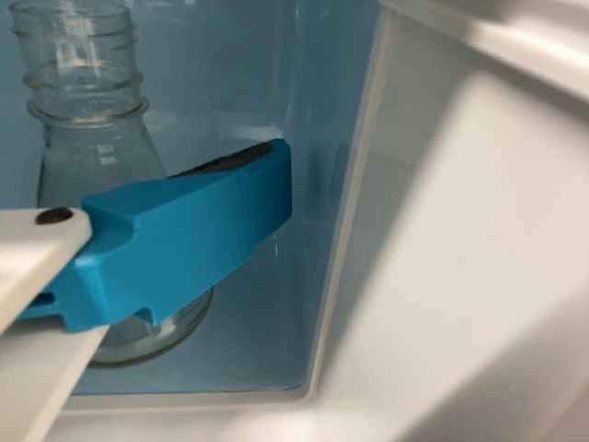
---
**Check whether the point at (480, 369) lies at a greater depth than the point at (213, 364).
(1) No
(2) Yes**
1

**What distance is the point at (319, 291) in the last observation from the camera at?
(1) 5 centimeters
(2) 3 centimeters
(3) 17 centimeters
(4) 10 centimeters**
3

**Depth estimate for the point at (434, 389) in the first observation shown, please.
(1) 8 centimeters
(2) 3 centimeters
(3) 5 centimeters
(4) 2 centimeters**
1

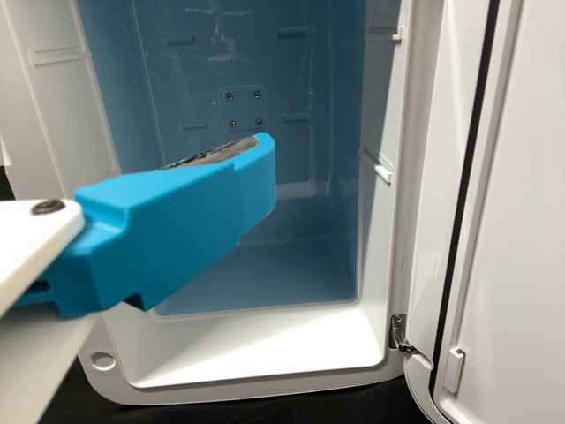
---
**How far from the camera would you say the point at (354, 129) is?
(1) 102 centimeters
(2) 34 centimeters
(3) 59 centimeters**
2

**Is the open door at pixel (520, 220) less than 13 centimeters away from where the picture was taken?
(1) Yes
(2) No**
2

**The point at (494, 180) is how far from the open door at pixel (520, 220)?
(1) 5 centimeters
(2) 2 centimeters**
2

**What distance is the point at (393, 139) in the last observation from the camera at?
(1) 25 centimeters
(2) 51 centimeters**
1

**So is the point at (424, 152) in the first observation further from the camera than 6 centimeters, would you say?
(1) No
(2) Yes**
2

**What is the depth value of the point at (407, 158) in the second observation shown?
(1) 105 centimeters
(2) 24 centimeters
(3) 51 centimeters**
2

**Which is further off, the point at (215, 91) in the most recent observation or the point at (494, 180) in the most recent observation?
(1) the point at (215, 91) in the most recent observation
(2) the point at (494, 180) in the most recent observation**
1

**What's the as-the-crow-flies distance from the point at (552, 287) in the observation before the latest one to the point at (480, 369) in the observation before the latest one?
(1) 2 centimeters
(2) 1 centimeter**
1

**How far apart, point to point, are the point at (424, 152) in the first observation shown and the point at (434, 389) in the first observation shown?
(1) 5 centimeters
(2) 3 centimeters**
1

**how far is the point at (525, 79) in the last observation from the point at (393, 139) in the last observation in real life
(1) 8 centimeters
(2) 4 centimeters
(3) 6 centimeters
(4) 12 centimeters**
1

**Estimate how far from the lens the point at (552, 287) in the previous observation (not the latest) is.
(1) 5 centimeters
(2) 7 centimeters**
1

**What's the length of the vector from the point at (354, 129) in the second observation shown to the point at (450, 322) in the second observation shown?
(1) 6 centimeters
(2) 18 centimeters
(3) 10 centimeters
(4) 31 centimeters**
2

